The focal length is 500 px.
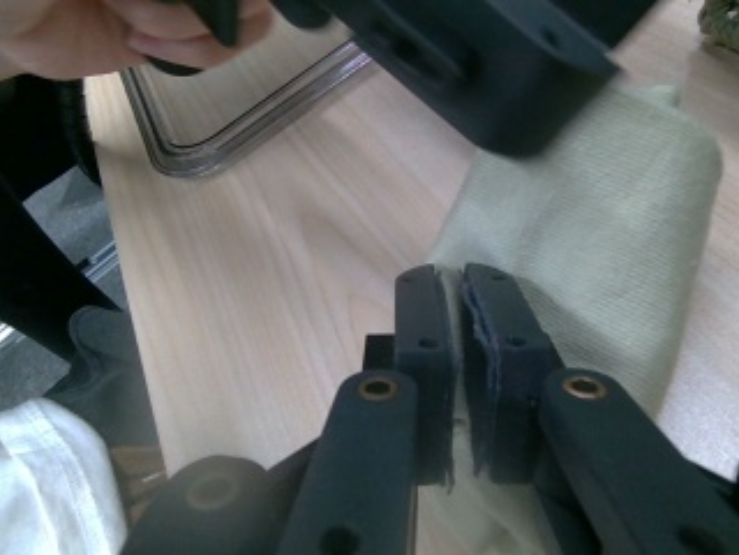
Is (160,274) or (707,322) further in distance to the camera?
(160,274)

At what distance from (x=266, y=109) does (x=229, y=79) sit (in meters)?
0.046

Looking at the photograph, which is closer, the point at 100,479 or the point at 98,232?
the point at 100,479

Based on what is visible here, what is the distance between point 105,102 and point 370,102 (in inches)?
6.49

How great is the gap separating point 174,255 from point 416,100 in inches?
4.14

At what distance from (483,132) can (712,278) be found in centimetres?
6.9

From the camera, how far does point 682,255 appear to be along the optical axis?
78mm

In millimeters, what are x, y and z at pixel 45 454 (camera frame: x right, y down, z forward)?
(-137, 75, 222)

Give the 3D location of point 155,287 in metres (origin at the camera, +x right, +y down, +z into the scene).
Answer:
(-0.076, 0.004, 0.185)

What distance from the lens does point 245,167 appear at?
0.655 feet

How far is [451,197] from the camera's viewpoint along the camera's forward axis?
15.2 centimetres

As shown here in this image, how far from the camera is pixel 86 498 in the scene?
200mm

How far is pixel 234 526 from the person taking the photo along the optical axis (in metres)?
0.051

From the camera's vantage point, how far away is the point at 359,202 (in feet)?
0.547

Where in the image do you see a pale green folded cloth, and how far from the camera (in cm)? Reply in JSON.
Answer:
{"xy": [596, 218], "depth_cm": 8.3}

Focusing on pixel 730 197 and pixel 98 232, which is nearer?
pixel 730 197

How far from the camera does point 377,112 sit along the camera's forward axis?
7.30 inches

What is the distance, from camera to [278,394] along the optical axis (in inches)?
5.62
